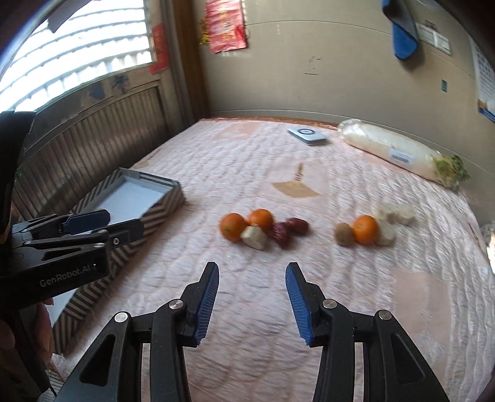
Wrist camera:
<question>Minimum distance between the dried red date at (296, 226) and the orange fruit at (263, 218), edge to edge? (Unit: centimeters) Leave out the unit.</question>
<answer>1.7</answer>
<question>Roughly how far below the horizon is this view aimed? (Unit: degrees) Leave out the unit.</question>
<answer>40</answer>
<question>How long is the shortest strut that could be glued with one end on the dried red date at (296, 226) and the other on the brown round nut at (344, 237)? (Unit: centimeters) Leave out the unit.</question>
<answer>3.1</answer>
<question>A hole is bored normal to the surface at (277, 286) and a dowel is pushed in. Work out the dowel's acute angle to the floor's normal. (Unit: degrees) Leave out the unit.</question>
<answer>0</answer>
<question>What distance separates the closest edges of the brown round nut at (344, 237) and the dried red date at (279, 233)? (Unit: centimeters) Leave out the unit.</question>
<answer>5.3</answer>
